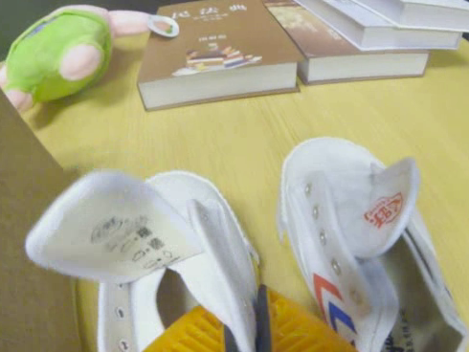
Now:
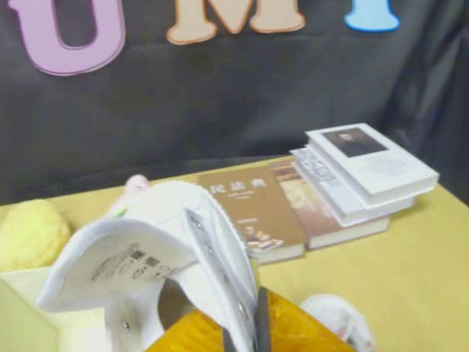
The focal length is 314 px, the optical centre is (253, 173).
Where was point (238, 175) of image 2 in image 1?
[214, 3]
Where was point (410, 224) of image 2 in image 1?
[455, 78]
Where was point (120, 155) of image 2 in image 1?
hidden
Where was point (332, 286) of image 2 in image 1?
[347, 131]
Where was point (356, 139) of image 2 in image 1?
out of view
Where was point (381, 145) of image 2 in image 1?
out of view
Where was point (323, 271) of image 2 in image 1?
[331, 111]
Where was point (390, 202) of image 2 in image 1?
[427, 28]
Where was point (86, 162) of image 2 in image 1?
hidden
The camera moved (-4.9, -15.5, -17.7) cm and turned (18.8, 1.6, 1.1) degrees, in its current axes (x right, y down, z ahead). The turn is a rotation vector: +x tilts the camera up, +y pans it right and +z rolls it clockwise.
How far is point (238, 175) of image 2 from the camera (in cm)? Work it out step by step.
Same point in image 1: (214, 3)
Lens distortion: too large to triangulate
Depth by eye ≈ 70.1 cm
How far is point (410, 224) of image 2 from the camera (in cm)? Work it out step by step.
Same point in image 1: (455, 78)
Lens distortion: too large to triangulate
Depth by eye ≈ 57.2 cm
